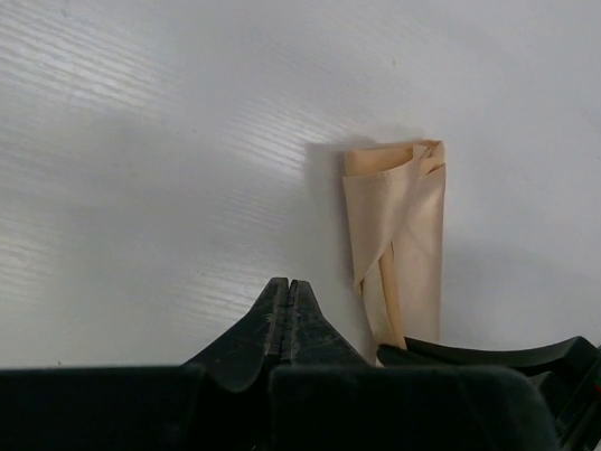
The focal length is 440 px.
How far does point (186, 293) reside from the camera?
0.836 feet

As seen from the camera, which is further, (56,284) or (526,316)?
(526,316)

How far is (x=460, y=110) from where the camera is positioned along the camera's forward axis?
302mm

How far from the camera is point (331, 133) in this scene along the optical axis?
0.883 feet

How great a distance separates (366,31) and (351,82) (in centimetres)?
3.1

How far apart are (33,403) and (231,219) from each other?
0.225 m

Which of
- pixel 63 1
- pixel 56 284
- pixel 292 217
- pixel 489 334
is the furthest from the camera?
pixel 489 334

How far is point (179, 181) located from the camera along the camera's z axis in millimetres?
240

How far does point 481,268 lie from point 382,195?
0.143 metres

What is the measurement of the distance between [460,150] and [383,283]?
11.7cm

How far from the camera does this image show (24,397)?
0.033 m

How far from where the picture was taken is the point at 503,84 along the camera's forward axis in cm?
31.3

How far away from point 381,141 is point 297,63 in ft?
0.241

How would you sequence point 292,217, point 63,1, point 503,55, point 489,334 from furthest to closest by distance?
point 489,334
point 503,55
point 292,217
point 63,1

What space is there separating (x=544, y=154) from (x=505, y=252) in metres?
0.083

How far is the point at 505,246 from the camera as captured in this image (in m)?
0.348

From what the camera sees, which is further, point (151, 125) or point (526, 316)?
point (526, 316)

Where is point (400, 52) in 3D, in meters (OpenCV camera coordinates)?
(0.062, -0.109, 0.276)

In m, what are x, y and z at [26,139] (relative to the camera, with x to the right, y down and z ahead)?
(-0.130, -0.041, 0.209)

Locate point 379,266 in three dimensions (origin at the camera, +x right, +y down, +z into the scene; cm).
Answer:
(4.9, 2.5, 26.7)

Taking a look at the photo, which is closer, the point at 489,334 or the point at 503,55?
the point at 503,55

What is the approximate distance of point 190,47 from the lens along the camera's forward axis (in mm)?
228

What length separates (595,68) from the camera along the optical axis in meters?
0.345
